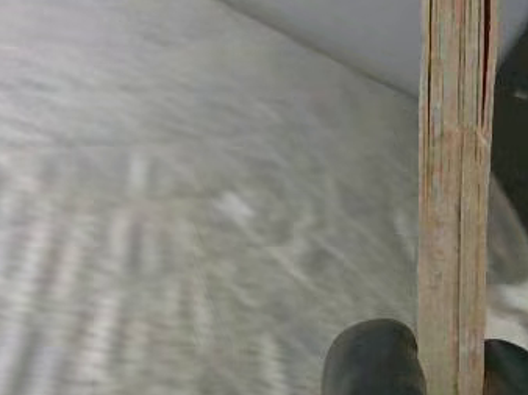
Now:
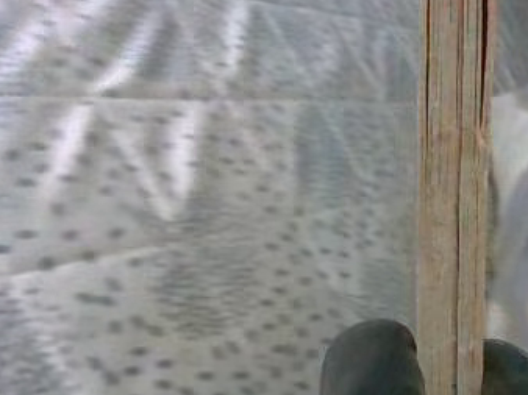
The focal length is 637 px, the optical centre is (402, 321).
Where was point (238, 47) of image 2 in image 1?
[278, 382]
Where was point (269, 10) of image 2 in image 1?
[284, 331]
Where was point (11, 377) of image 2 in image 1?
out of view
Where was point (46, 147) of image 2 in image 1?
out of view
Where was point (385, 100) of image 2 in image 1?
hidden
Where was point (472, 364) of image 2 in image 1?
on the gripper
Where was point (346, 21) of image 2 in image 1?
[336, 300]
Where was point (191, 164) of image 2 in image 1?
out of view
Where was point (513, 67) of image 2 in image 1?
hidden
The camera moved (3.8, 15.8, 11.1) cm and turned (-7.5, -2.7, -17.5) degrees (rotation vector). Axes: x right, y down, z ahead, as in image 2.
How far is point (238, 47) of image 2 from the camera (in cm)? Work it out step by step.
In image 1: (278, 382)
Lens distortion: small
Without the rotation = (278, 382) rotated by (7.5, 2.7, 17.5) degrees = (309, 264)
Parallax in y = 264 − 47 = 217 px
Pixels from centre = 264 − 321 = -57 px
Depth = (focal length × move down − pixels from centre × move ahead) ÷ parallax = (637 × 15.8 − (-57) × 11.1) ÷ 217 = (10064.6 − (-632.7)) ÷ 217 = 10697.3 ÷ 217 = 49.3 cm
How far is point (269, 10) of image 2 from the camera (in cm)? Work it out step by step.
In image 1: (284, 331)
Lens distortion: small
Without the rotation = (284, 331) rotated by (7.5, 2.7, 17.5) degrees = (328, 217)
Parallax in y = 217 − 10 = 207 px
Pixels from centre = 217 − 321 = -104 px
Depth = (focal length × move down − pixels from centre × move ahead) ÷ parallax = (637 × 15.8 − (-104) × 11.1) ÷ 207 = (10064.6 − (-1154.4)) ÷ 207 = 11219 ÷ 207 = 54.2 cm
